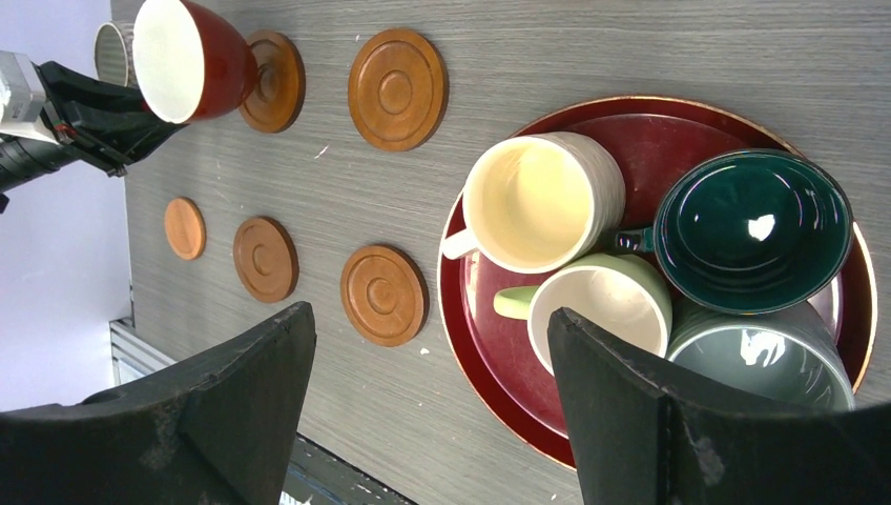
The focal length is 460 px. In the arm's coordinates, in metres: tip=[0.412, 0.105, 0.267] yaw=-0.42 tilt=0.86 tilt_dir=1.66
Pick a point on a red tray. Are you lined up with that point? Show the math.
Red tray: pixel (663, 134)
Going straight down, the gripper lands at: (562, 251)
Gap right in the image ~ 0.049 m
Gap up in the image ~ 0.079 m
Image right, in the arm's axes = (cos(yaw), sin(yaw)) = (cos(-0.42), sin(-0.42)) = (0.913, -0.408)
Image up, in the arm's axes = (-sin(yaw), cos(yaw)) = (0.408, 0.913)
Move = gap right * image right + gap up * image up = 0.049 * (0.913, -0.408) + 0.079 * (0.408, 0.913) = (0.077, 0.052) m
New position = tip + move = (0.412, 0.105) + (0.077, 0.052) = (0.489, 0.157) m
Length of the move = sqrt(0.077**2 + 0.052**2) = 0.093 m
Lined up (within 0.02 m)? 0.093 >= 0.02, so no
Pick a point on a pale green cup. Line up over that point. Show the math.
Pale green cup: pixel (607, 286)
Going straight down, the gripper lands at: (562, 251)
Gap right in the image ~ 0.029 m
Gap up in the image ~ -0.019 m
Image right, in the arm's axes = (cos(yaw), sin(yaw)) = (cos(-0.42), sin(-0.42)) = (0.913, -0.408)
Image up, in the arm's axes = (-sin(yaw), cos(yaw)) = (0.408, 0.913)
Move = gap right * image right + gap up * image up = 0.029 * (0.913, -0.408) + (-0.019) * (0.408, 0.913) = (0.019, -0.029) m
New position = tip + move = (0.412, 0.105) + (0.019, -0.029) = (0.431, 0.076) m
Length of the move = sqrt(0.019**2 + (-0.029)**2) = 0.035 m
Lined up to begin with (within 0.02 m)? 0.035 >= 0.02, so no
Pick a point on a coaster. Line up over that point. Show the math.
Coaster: pixel (397, 74)
Going straight down, the gripper lands at: (562, 251)
Gap right in the image ~ -0.179 m
Gap up in the image ~ 0.146 m
Image right, in the arm's axes = (cos(yaw), sin(yaw)) = (cos(-0.42), sin(-0.42)) = (0.913, -0.408)
Image up, in the arm's axes = (-sin(yaw), cos(yaw)) = (0.408, 0.913)
Move = gap right * image right + gap up * image up = -0.179 * (0.913, -0.408) + 0.146 * (0.408, 0.913) = (-0.104, 0.206) m
New position = tip + move = (0.412, 0.105) + (-0.104, 0.206) = (0.308, 0.311) m
Length of the move = sqrt((-0.104)**2 + 0.206**2) = 0.231 m
Lined up to begin with (within 0.02 m)? 0.231 >= 0.02, so no
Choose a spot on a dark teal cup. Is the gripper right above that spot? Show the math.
Dark teal cup: pixel (750, 236)
Going straight down, the gripper lands at: (562, 251)
Gap right in the image ~ 0.107 m
Gap up in the image ~ 0.008 m
Image right, in the arm's axes = (cos(yaw), sin(yaw)) = (cos(-0.42), sin(-0.42)) = (0.913, -0.408)
Image up, in the arm's axes = (-sin(yaw), cos(yaw)) = (0.408, 0.913)
Move = gap right * image right + gap up * image up = 0.107 * (0.913, -0.408) + 0.008 * (0.408, 0.913) = (0.101, -0.036) m
New position = tip + move = (0.412, 0.105) + (0.101, -0.036) = (0.513, 0.069) m
Length of the move = sqrt(0.101**2 + (-0.036)**2) = 0.107 m
Lined up (within 0.02 m)? 0.107 >= 0.02, so no
